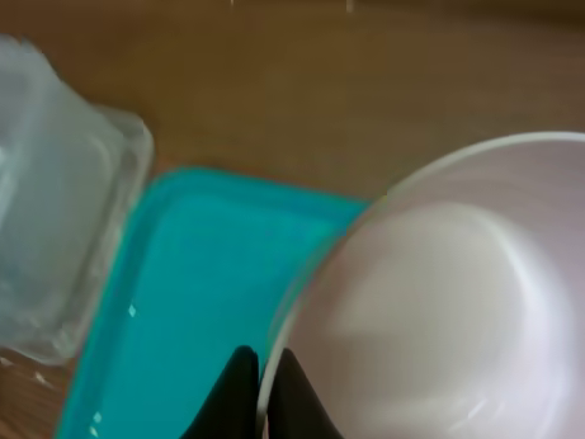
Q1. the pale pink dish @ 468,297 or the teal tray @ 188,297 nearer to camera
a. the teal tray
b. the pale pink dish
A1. b. the pale pink dish

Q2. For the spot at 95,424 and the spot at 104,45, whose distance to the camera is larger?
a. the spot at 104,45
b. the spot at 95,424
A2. a. the spot at 104,45

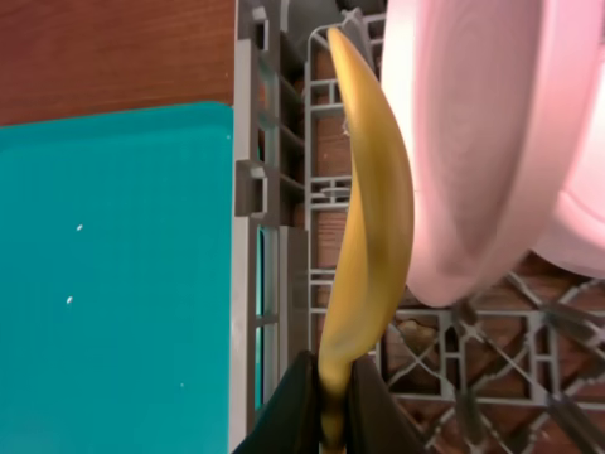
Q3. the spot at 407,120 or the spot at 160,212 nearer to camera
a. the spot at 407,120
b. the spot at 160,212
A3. a. the spot at 407,120

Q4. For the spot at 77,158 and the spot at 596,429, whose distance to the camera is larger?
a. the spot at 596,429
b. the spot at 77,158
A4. b. the spot at 77,158

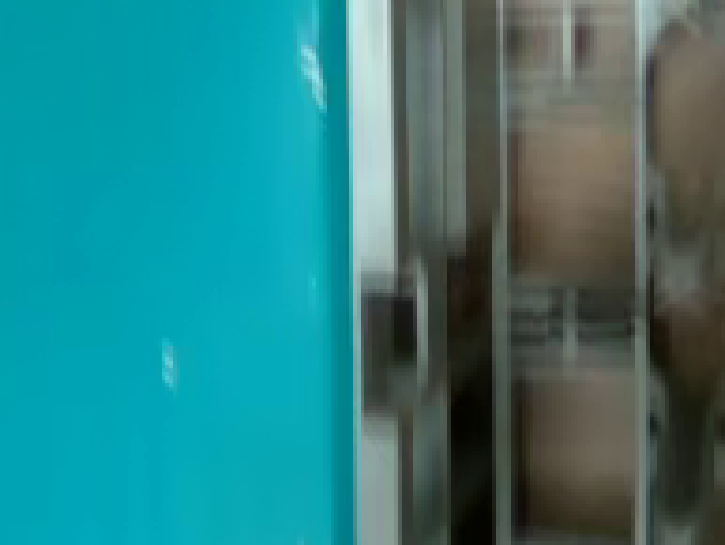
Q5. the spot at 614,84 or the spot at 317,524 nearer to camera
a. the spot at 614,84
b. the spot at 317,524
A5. a. the spot at 614,84

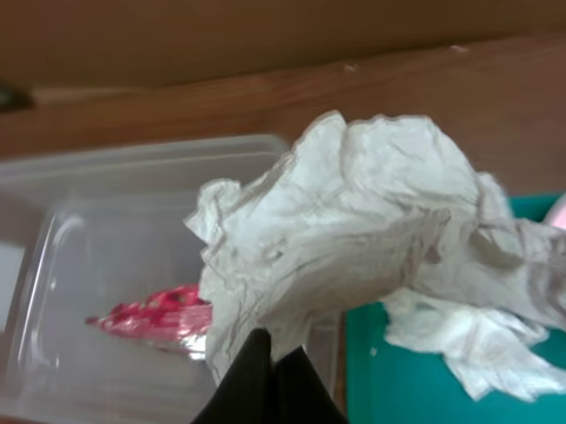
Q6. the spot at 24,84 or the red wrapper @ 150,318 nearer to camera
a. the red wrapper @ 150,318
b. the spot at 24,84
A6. a. the red wrapper @ 150,318

